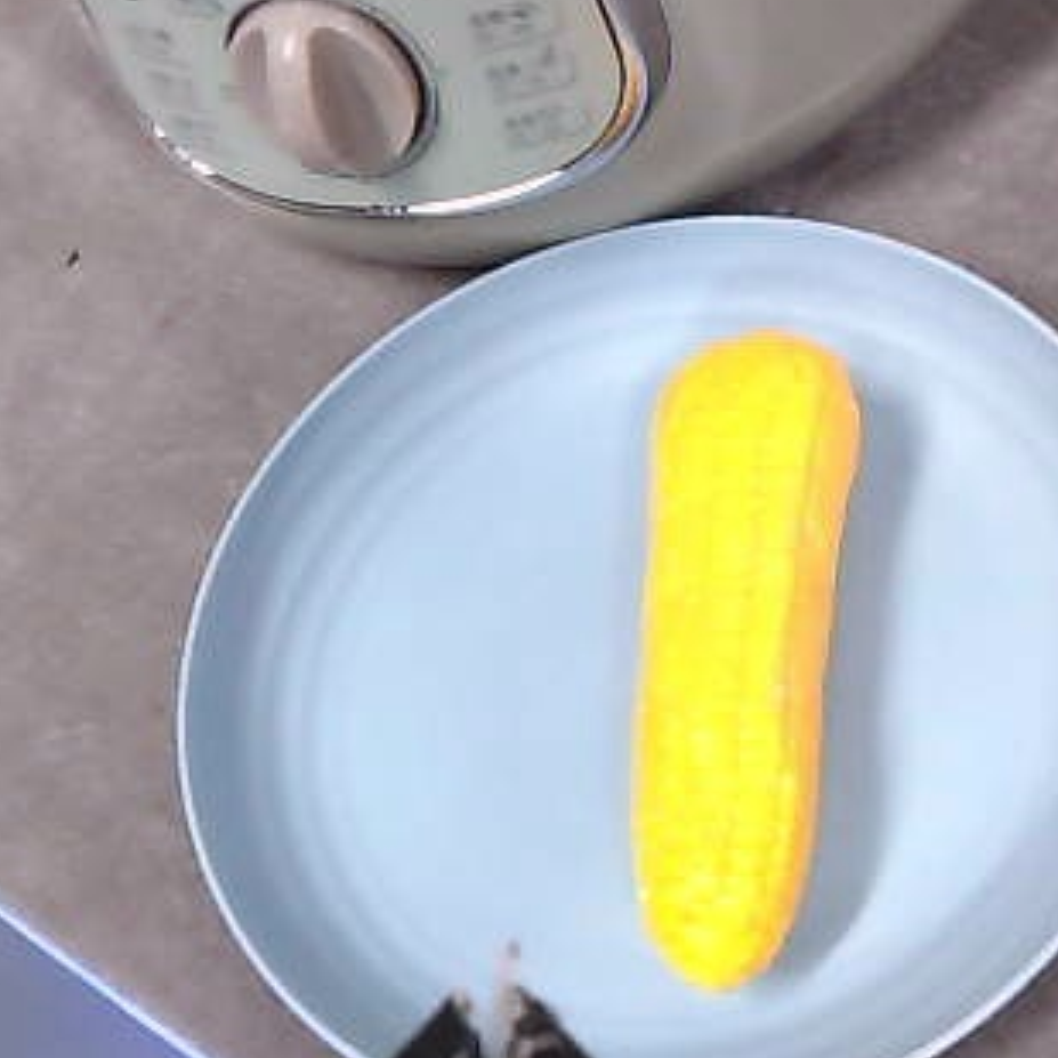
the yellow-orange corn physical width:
3.5 cm
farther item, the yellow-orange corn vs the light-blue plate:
The light-blue plate
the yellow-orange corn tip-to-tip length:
13.1 cm
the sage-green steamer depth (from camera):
30.8 cm
